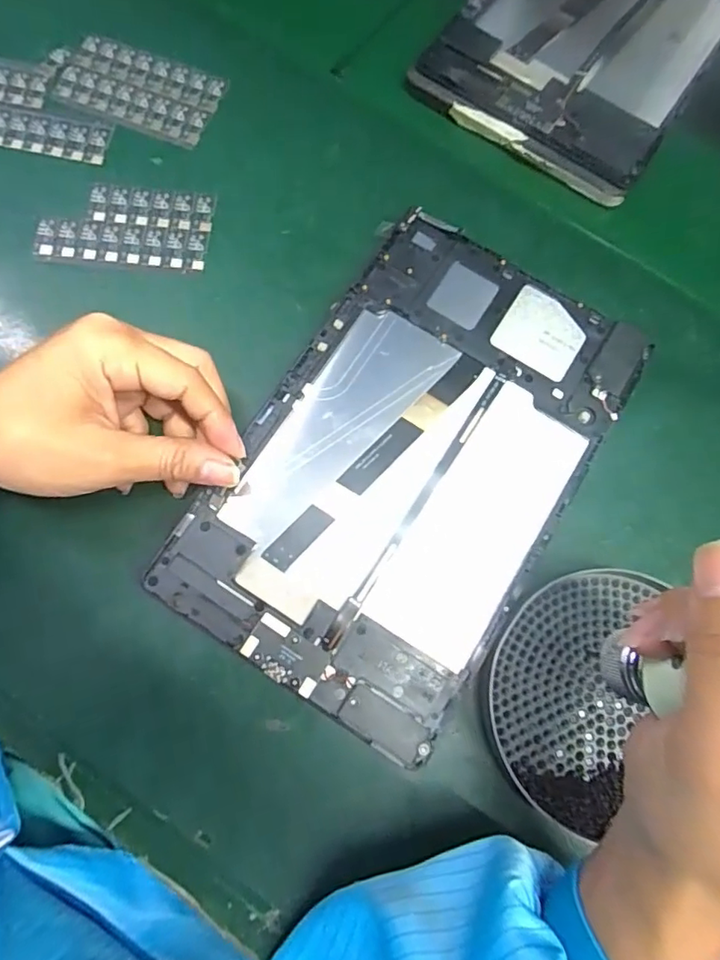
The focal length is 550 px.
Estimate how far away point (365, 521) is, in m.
0.267
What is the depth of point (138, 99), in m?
0.331
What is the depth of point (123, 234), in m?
0.309
